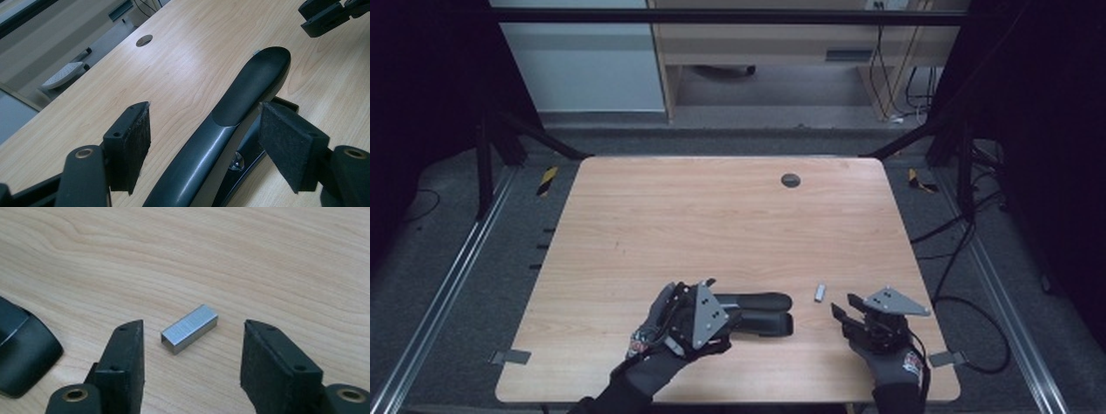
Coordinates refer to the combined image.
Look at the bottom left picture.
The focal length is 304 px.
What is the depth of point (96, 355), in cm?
17.8
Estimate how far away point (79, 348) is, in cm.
18.1
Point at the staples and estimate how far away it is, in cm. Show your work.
Position in the image: (190, 327)
Edge pixels: (166, 345), (213, 310)
Apparent span = √((213 - 166)² + (345 - 310)²) = 59 px
Actual span ≈ 3.6 cm
Distance = focal length × actual span / apparent span = 304 × 3.6 / 59 = 18.5 cm
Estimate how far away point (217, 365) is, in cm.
17.1
